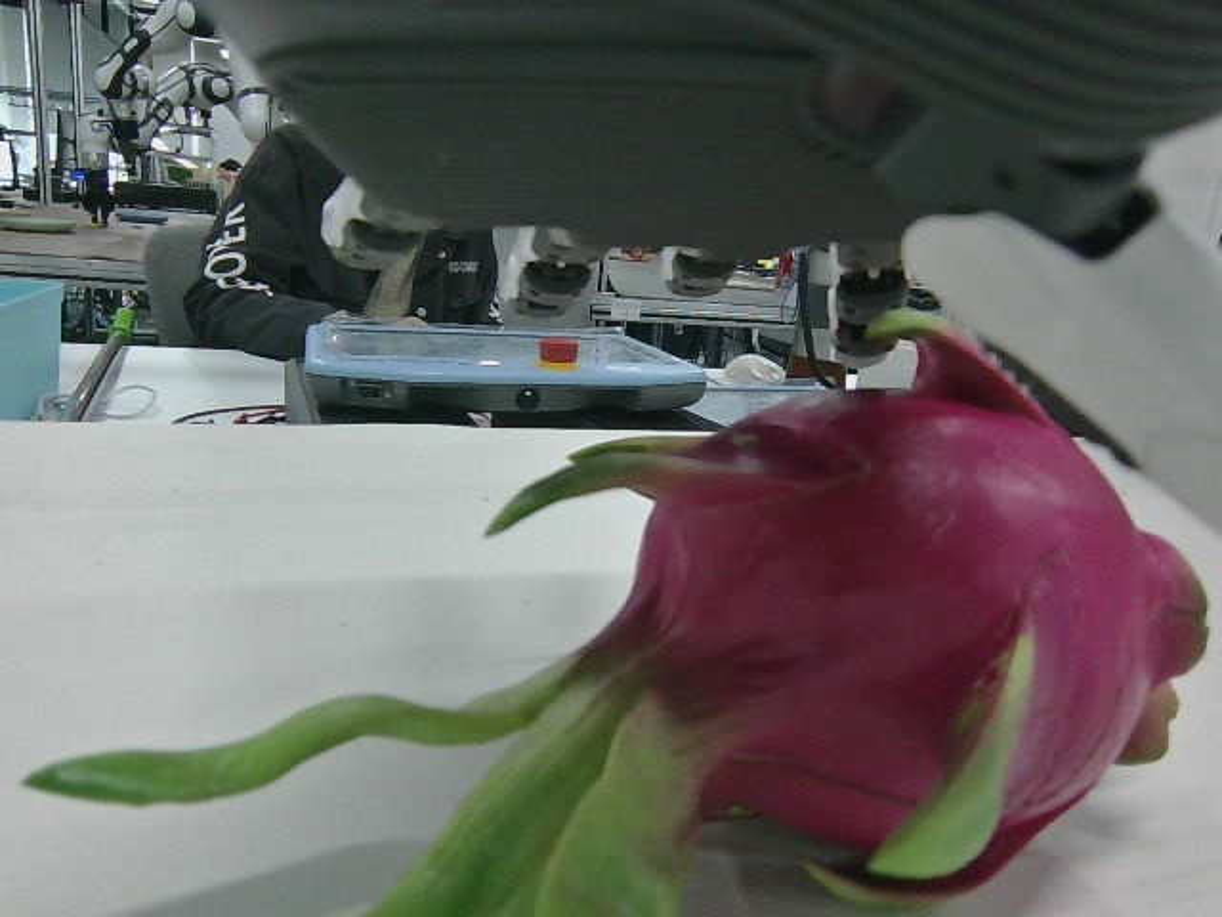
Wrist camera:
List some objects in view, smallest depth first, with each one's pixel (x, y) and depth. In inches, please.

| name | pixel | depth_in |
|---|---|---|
| pink dragon fruit | [909, 633] | 6.0 |
| light blue box | [29, 310] | 28.1 |
| gray chair | [172, 256] | 59.2 |

